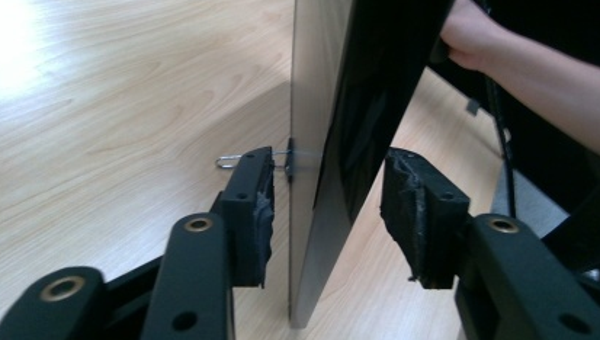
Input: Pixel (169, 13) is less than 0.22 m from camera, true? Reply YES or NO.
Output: NO
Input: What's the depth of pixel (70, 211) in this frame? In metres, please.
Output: 0.234
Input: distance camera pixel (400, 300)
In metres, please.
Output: 0.294
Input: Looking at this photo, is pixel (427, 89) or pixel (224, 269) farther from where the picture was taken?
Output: pixel (427, 89)
